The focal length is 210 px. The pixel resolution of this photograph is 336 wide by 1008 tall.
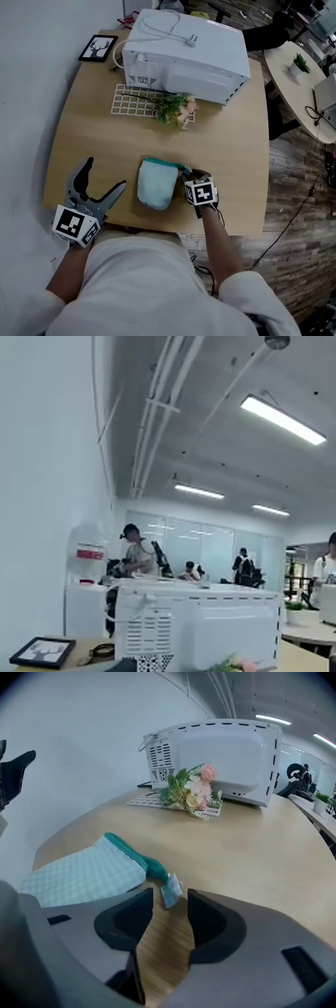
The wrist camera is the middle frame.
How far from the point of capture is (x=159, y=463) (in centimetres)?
613.0

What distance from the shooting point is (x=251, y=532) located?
18.902ft

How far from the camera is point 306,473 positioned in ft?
15.459

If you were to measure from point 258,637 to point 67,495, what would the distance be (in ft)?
4.775

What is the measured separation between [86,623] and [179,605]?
138.8cm

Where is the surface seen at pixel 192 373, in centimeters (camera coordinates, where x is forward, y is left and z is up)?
(304.0, -25.3, 192.8)

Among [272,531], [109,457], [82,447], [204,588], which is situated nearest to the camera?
[204,588]

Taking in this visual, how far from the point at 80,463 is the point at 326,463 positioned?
191.22 inches

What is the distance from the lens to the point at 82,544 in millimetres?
1664

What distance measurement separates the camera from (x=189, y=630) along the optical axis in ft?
1.390

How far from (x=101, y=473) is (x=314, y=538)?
5338mm

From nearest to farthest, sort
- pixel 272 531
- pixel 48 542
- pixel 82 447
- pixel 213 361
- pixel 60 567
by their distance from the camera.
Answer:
1. pixel 48 542
2. pixel 60 567
3. pixel 82 447
4. pixel 213 361
5. pixel 272 531

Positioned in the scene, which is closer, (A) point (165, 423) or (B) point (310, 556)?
(A) point (165, 423)

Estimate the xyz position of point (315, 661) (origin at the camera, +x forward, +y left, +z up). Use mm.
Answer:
(484, -499, -554)

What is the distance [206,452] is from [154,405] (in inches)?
111.69

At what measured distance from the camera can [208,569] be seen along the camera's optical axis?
540.7 centimetres

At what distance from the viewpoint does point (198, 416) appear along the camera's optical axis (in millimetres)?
3969

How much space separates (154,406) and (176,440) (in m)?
2.432

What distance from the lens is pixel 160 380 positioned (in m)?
2.119

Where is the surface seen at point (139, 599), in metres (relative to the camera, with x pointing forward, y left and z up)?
(0.432, 0.069, -0.199)

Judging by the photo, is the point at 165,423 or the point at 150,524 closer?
the point at 165,423

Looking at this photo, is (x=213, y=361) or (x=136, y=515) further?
(x=136, y=515)

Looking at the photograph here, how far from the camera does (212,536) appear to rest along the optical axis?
18.759 ft
